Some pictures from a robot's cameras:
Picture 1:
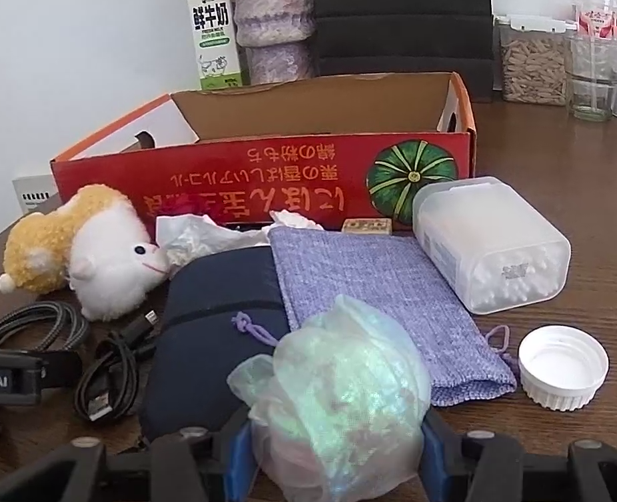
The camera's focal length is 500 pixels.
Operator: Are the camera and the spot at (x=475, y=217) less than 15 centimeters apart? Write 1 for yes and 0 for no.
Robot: 0
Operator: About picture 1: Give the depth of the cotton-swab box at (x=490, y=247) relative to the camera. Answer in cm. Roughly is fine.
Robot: Roughly 23 centimeters
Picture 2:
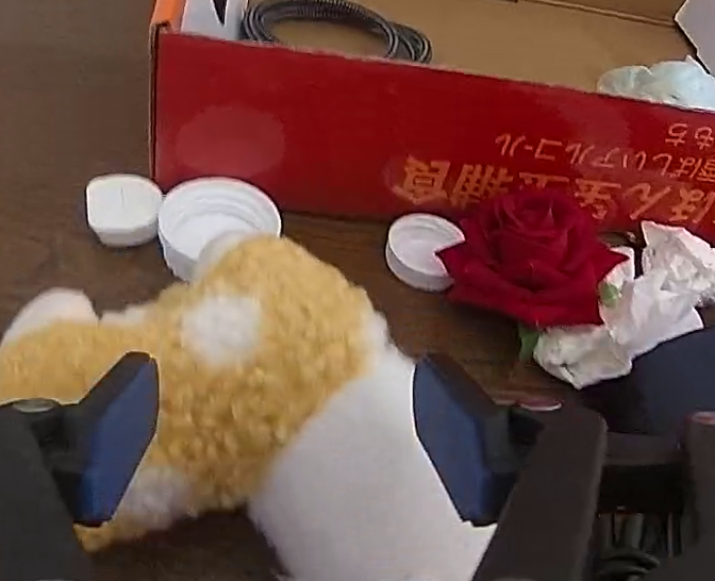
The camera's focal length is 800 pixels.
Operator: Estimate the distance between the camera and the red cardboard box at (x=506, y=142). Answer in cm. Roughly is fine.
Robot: Roughly 27 centimeters
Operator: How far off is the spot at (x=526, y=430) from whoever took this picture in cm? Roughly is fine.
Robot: Roughly 11 centimeters
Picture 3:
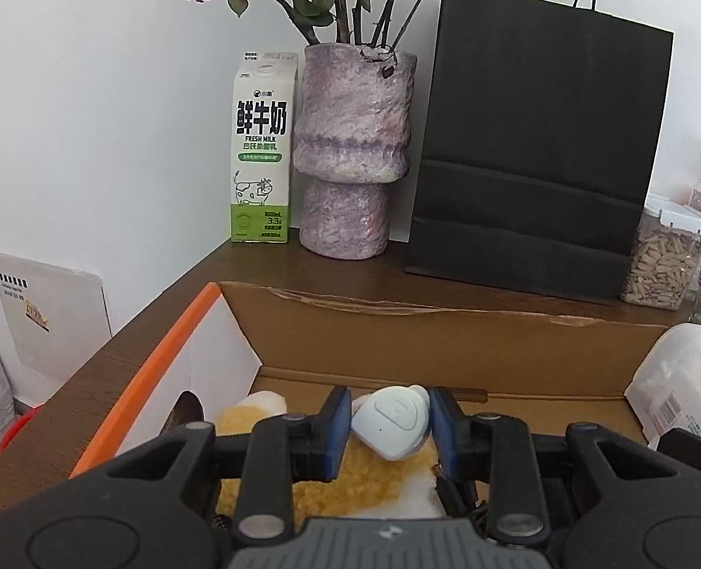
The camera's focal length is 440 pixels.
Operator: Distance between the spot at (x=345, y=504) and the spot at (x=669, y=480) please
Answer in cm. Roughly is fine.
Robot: Roughly 11 centimeters
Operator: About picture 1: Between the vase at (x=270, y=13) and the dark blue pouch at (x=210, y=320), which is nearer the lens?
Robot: The dark blue pouch
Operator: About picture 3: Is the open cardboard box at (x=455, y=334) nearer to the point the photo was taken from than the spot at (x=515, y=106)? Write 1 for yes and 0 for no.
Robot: 1
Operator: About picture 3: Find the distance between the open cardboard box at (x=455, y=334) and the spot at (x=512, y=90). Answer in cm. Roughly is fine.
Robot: Roughly 28 centimeters
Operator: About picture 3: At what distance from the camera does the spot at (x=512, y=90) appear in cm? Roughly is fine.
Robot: Roughly 40 centimeters
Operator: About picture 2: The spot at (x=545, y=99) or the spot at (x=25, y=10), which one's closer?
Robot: The spot at (x=545, y=99)
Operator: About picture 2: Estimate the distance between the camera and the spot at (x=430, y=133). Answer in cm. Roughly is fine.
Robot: Roughly 26 centimeters
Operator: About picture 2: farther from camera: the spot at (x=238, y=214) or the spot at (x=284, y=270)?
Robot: The spot at (x=238, y=214)
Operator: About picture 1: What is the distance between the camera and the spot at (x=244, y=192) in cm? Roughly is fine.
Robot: Roughly 35 centimeters
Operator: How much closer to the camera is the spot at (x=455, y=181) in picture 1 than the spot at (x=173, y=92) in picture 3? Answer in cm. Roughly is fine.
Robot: 28 centimeters
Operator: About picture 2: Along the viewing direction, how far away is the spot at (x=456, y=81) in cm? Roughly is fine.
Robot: Roughly 25 centimeters
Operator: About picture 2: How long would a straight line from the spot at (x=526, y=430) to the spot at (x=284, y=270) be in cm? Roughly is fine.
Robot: Roughly 10 centimeters
